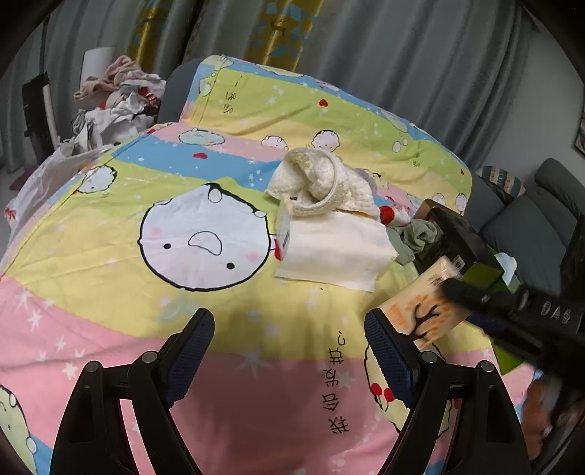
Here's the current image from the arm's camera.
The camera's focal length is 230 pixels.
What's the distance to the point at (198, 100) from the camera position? About 434 mm
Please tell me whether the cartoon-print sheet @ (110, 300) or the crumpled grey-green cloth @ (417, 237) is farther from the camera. The crumpled grey-green cloth
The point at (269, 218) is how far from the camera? About 287 mm
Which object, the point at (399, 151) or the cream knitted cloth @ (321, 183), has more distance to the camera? The point at (399, 151)
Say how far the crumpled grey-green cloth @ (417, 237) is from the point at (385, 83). About 938 mm
